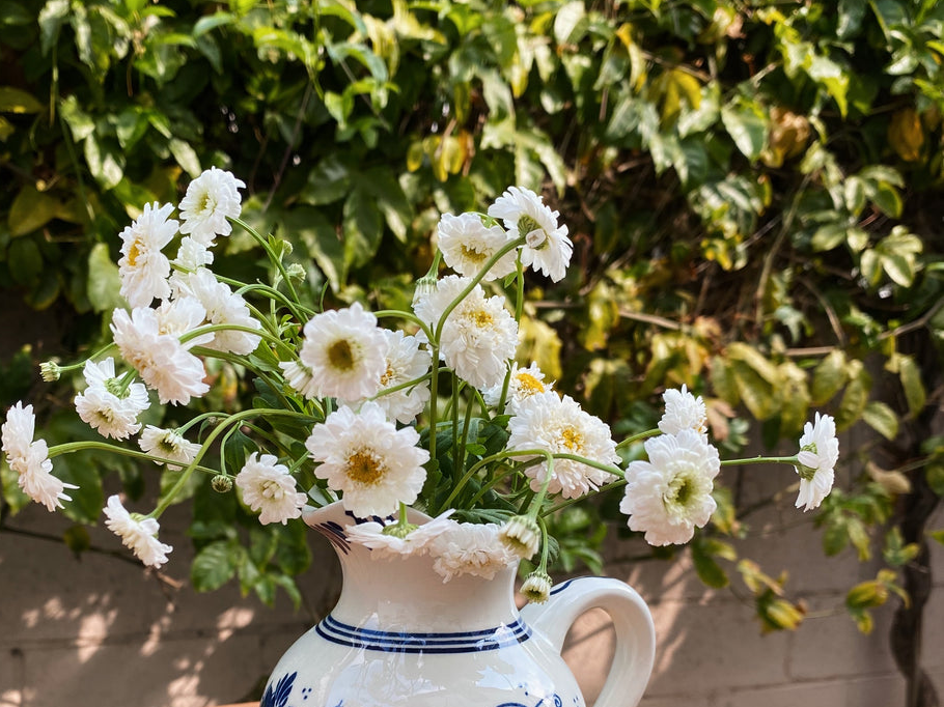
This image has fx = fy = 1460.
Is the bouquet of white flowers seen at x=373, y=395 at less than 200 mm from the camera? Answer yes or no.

no

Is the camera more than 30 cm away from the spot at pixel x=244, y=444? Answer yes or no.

yes

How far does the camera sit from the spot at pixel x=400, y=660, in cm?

61.7 cm

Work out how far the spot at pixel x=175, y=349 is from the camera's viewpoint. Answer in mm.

563 mm

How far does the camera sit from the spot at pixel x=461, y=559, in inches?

22.6 in

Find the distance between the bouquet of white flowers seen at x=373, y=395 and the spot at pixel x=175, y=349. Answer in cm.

7.9 cm

